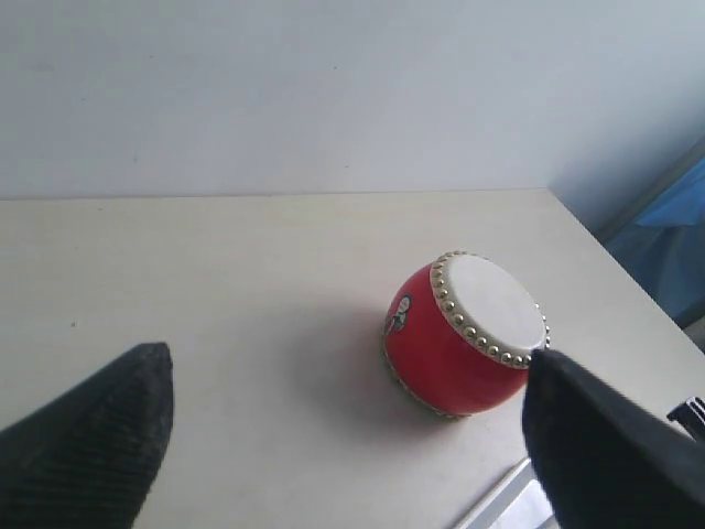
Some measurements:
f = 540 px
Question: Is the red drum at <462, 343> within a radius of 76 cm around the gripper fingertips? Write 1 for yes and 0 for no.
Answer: 1

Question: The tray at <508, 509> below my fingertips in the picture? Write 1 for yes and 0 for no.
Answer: 1

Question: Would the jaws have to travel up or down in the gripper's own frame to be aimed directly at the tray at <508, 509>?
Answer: down

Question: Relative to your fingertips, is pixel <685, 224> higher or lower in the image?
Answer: higher

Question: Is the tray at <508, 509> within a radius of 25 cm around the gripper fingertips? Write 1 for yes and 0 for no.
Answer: 0

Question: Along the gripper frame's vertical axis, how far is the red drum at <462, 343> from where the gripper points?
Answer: 15.8 cm down

